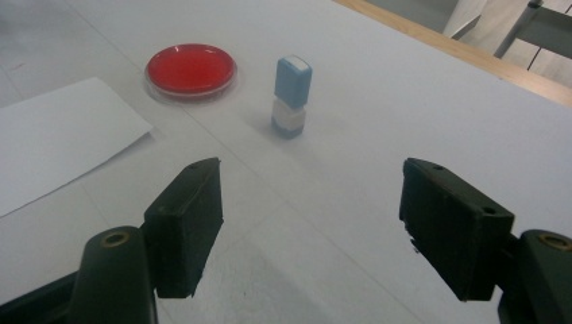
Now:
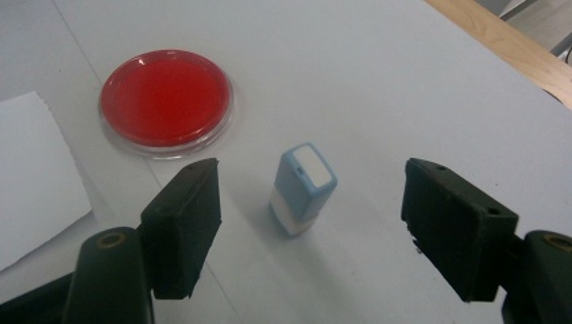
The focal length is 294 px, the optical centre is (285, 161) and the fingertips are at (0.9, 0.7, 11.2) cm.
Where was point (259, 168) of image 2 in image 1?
[262, 105]
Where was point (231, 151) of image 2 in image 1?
[240, 98]
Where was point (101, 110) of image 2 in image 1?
[148, 77]
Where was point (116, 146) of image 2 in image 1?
[160, 102]
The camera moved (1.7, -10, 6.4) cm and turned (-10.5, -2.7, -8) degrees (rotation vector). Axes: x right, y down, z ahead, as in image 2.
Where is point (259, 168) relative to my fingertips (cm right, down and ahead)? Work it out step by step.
Match in image 1: (262, 105)
Lens distortion: small
Without the rotation = (262, 105) rotated by (10.5, 2.7, 8) degrees = (287, 45)
Shift in y = 45 − 168 = -123 px
Pixels from centre = 45 − 161 = -116 px
Depth = (focal length × move down − pixels from centre × move ahead) ÷ shift = (294 × (-10) − (-116) × 6.4) ÷ (-123) = (-2940 − (-742.4)) ÷ (-123) = -2197.6 ÷ (-123) = 17.9 cm
Right of the camera = (x − centre x) × depth ÷ focal length = (259 − 285) × 17.9 ÷ 294 = -1.6 cm
Down from the camera = (y − centre y) × depth ÷ focal length = (168 − 161) × 17.9 ÷ 294 = 0.4 cm
From the fingertips = (right, down, depth) − fingertips = (-1.6, 0.4, 17.9) − (0.9, 0.7, 11.2) = (-2.5, -0.3, 6.7) cm
Between the fingers? no
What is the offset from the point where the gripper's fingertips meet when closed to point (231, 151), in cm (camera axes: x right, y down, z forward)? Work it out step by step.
Match in image 1: (240, 98)
Lens distortion: small
Without the rotation = (240, 98) rotated by (10.5, 2.7, 8) degrees = (265, 34)
Shift in y = 34 − 151 = -117 px
Pixels from centre = 34 − 161 = -127 px
Depth = (focal length × move down − pixels from centre × move ahead) ÷ shift = (294 × (-10) − (-127) × 6.4) ÷ (-117) = (-2940 − (-812.8)) ÷ (-117) = -2127.2 ÷ (-117) = 18.2 cm
Right of the camera = (x − centre x) × depth ÷ focal length = (231 − 285) × 18.2 ÷ 294 = -3.3 cm
Down from the camera = (y − centre y) × depth ÷ focal length = (151 − 161) × 18.2 ÷ 294 = -0.6 cm
From the fingertips = (right, down, depth) − fingertips = (-3.3, -0.6, 18.2) − (0.9, 0.7, 11.2) = (-4.2, -1.3, 7.0) cm
Between the fingers? no
